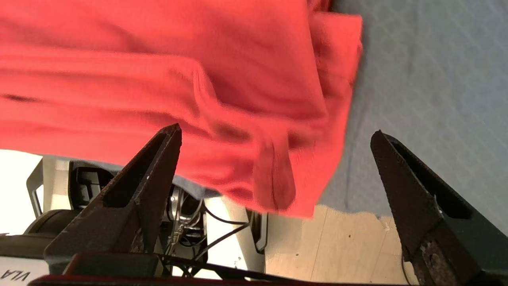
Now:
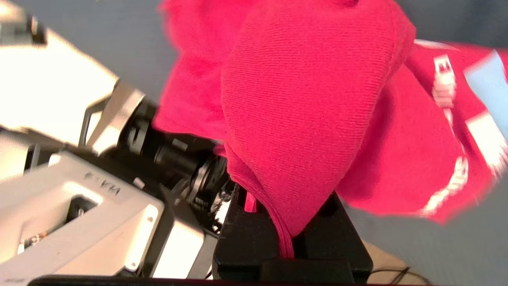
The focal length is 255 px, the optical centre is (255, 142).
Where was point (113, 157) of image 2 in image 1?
[38, 232]
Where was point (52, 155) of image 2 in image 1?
out of view
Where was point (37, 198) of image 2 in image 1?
out of view
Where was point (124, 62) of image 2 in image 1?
out of view
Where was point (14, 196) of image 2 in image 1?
out of view
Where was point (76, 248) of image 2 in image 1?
out of view
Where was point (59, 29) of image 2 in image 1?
out of view
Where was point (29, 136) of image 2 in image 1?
out of view
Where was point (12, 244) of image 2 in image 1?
out of view
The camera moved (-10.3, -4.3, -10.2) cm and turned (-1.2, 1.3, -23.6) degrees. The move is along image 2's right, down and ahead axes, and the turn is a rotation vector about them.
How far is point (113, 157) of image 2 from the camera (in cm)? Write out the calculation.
Match in image 1: (38, 232)
Lens distortion: small
With the camera's turn undone = (38, 232) rotated by (1.2, -1.3, 23.6) degrees = (11, 131)
Parallax in x = 11 - 113 = -102 px
Pixels from centre = 11 - 255 = -244 px
Depth = (focal length * move right - pixels from centre * move ahead) / parallax = (255 * (-10.3) - (-244) * (-10.2)) / (-102) = (-2626.5 - 2488.8) / (-102) = -5115.3 / (-102) = 50.1 cm
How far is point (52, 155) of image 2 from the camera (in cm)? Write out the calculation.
Match in image 1: out of view, so can't triangulate
Depth by eye ~ 42.4 cm
